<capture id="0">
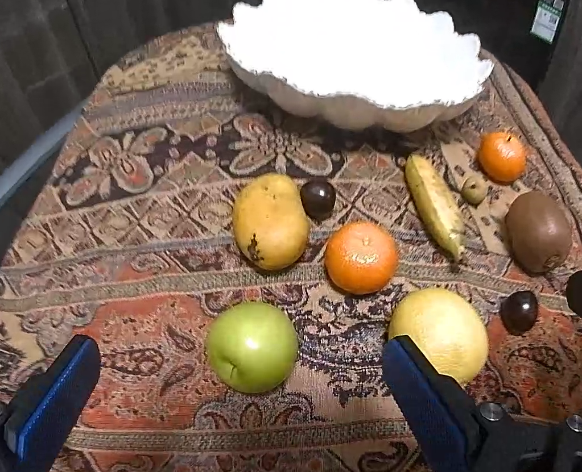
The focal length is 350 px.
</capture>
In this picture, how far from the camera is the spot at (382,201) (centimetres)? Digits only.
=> 26.7
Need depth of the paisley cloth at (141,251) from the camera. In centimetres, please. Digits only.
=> 23.6
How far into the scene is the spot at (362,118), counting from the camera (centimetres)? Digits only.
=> 26.0
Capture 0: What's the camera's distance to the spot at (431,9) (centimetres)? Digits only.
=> 49.0
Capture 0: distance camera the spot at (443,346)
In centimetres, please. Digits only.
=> 15.6
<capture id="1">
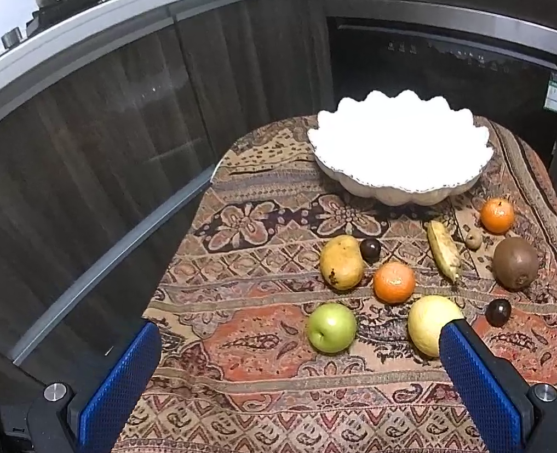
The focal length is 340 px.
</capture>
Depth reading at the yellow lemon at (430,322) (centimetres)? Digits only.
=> 27.5
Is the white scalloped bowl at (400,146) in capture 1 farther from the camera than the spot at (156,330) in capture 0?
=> yes
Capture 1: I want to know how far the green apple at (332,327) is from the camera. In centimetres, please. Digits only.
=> 29.9
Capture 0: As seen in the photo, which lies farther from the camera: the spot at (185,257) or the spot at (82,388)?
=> spot at (185,257)
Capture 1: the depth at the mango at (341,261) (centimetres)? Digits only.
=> 36.1
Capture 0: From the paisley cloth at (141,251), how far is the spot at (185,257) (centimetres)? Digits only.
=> 3.3
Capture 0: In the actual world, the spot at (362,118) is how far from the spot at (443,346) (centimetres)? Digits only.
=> 17.9
